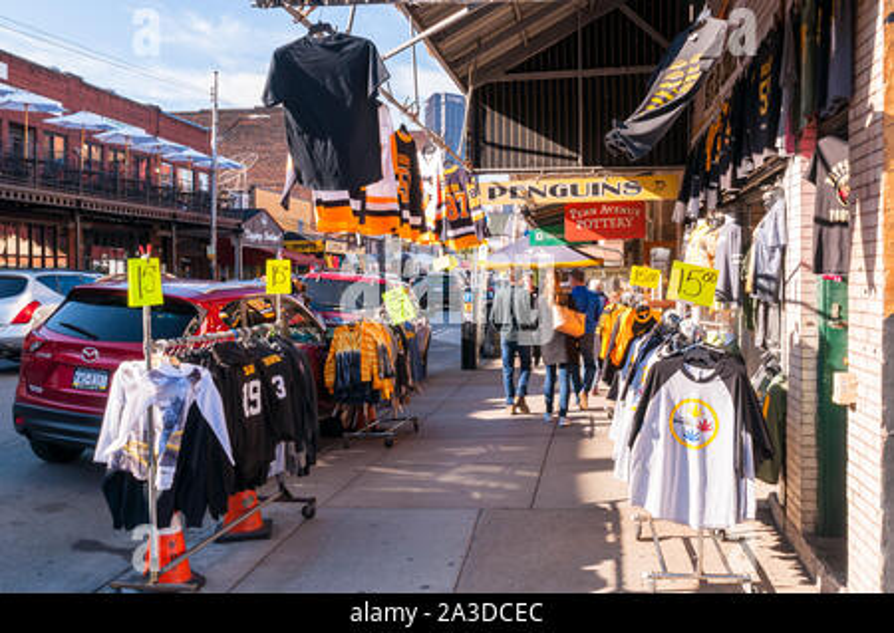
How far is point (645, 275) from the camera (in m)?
6.855
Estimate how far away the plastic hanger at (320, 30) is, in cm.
663.7
